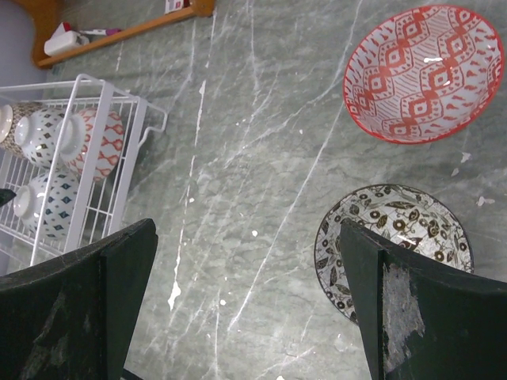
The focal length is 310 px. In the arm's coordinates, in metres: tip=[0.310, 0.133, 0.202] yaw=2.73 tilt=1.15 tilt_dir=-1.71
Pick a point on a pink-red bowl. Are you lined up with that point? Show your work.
Pink-red bowl: pixel (424, 71)
Going straight down, the gripper lands at: (357, 236)
Gap right in the picture ~ 0.075 m
Gap up in the picture ~ 0.152 m
Picture right, in the arm's axes = (cos(yaw), sin(yaw)) = (cos(2.73), sin(2.73)) = (-0.916, 0.400)
Picture up, in the arm's axes = (-sin(yaw), cos(yaw)) = (-0.400, -0.916)
Move = gap right * picture right + gap up * picture up = 0.075 * (-0.916, 0.400) + 0.152 * (-0.400, -0.916) = (-0.130, -0.109) m
Goal = tip + move = (0.310, 0.133) + (-0.130, -0.109) = (0.180, 0.024) m
Distance to move = sqrt((-0.130)**2 + (-0.109)**2) = 0.170 m
Lined up (within 0.02 m)? 0.170 >= 0.02, so no
